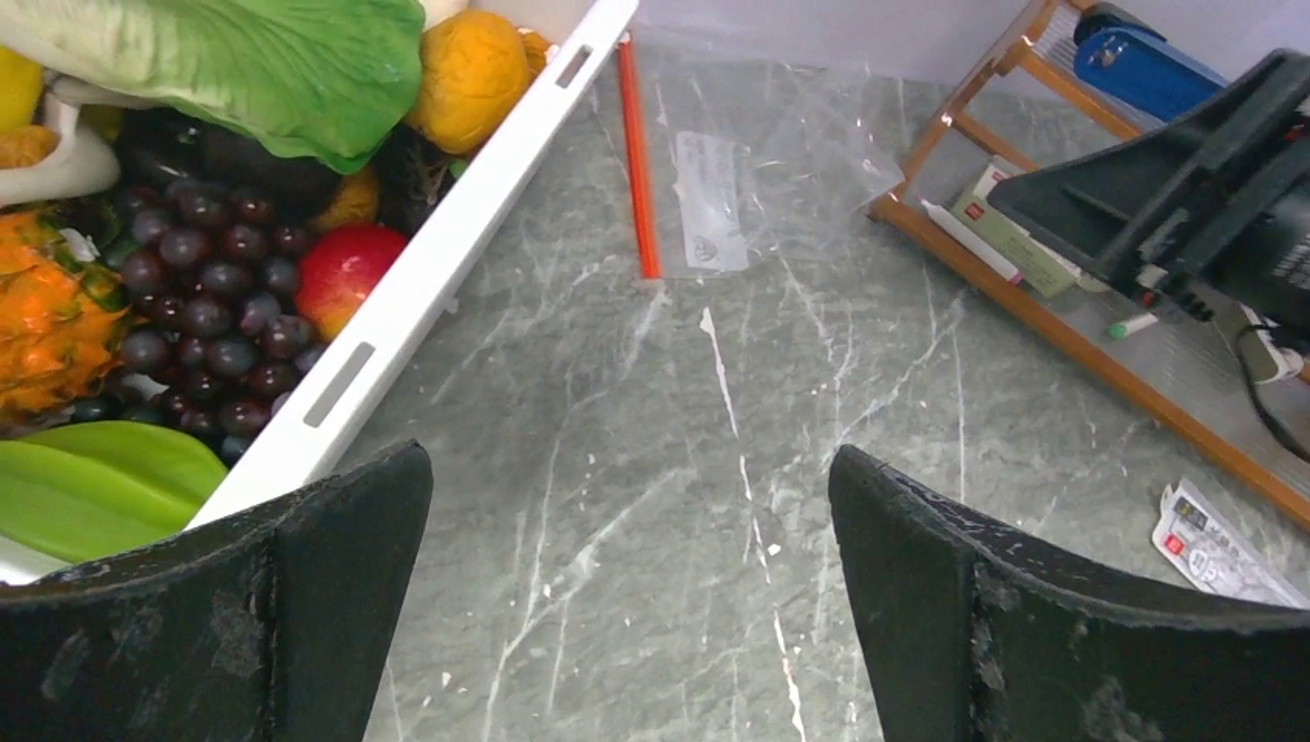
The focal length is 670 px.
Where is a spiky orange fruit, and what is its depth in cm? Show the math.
Pixel: (65, 317)
Opposite edges: (65, 226), (65, 404)
Size in the image = 404 - 226 = 178 px
Real size ≈ 8.0 cm
Depth = focal length * real size / size in the image = 670 * 8.0 / 178 = 30.1 cm
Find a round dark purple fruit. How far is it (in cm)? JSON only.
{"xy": [229, 354], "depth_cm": 30.0}
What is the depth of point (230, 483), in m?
0.220
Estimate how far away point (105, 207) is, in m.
0.326
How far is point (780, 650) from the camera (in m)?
0.396
